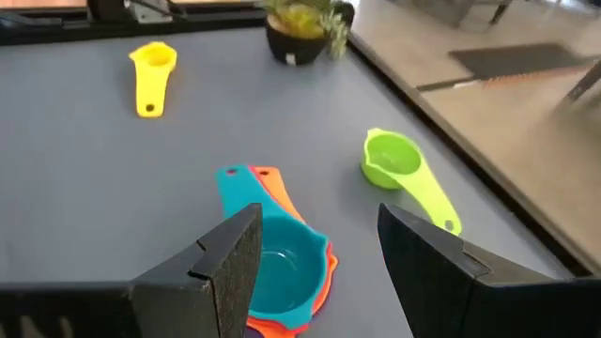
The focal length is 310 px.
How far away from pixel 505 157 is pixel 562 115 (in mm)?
846

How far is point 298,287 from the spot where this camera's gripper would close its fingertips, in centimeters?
13.1

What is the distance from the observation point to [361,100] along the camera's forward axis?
0.446 m

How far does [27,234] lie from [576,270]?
50.8cm

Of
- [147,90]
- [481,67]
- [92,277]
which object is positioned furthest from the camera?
[481,67]

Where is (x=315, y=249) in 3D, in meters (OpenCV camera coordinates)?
(0.012, 0.059, 0.219)

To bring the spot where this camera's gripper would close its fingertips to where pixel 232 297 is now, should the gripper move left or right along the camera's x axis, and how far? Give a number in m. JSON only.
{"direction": "left", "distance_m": 0.026}

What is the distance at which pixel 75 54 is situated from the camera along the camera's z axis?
0.430 metres

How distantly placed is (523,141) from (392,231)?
7.610ft

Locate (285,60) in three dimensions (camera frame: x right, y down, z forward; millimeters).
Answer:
(-18, -164, 472)

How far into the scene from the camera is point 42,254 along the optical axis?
0.800 feet

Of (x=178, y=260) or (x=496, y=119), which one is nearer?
(x=178, y=260)

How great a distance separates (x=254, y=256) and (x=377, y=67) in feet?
1.525

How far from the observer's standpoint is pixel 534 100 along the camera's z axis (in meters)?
2.274

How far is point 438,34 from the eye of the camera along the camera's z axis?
8.888 ft

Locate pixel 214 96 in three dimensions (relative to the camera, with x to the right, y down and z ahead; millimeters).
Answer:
(-111, -94, 408)

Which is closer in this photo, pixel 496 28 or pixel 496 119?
pixel 496 119

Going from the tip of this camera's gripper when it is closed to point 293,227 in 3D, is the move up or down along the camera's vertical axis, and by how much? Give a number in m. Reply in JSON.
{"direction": "down", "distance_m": 0.027}

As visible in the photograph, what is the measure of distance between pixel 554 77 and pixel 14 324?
3.454 meters

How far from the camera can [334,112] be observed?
0.420 m

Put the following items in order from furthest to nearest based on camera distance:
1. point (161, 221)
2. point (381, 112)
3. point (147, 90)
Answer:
point (381, 112)
point (147, 90)
point (161, 221)

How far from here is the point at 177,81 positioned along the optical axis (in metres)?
0.420

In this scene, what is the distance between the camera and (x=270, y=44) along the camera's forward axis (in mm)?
467

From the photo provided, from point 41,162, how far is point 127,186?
92 mm

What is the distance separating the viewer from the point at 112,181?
299 mm

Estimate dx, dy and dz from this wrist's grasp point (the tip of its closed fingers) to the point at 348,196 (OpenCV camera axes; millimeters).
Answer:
(44, 14, 218)

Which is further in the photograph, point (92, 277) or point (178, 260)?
point (92, 277)
